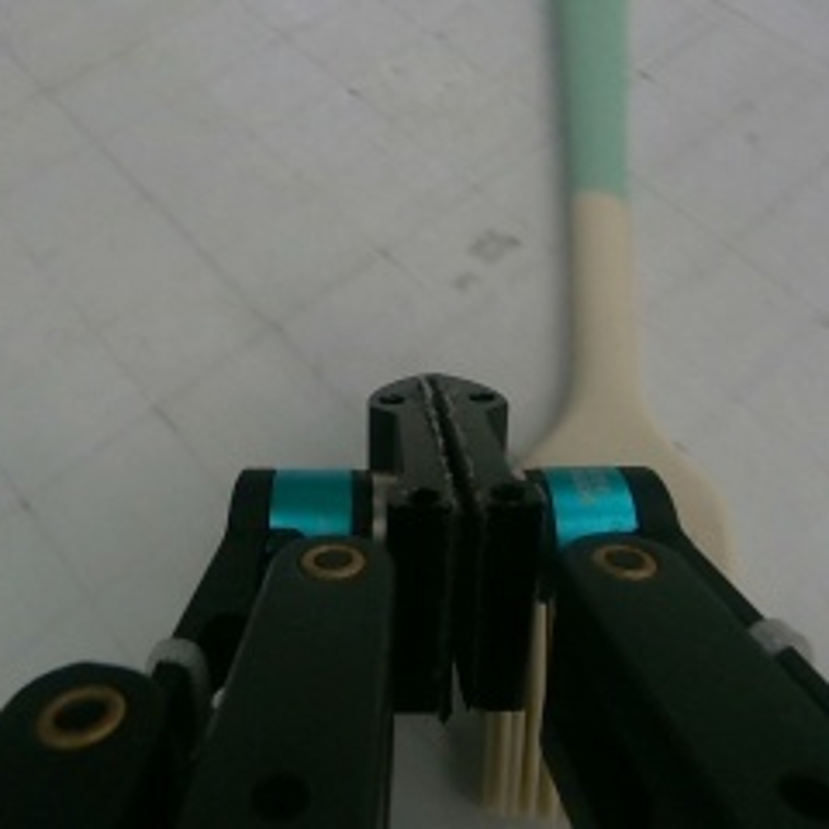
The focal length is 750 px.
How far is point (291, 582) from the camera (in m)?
0.066
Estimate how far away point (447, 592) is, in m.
0.077
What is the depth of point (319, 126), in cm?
14.9
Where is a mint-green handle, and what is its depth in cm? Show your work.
Position in the image: (599, 129)
Opposite edges: (564, 98), (626, 98)
Size in the image = 626 - 564 = 62 px
Real size ≈ 1.2 cm
Depth = focal length * real size / size in the image = 750 * 1.2 / 62 = 14.5 cm
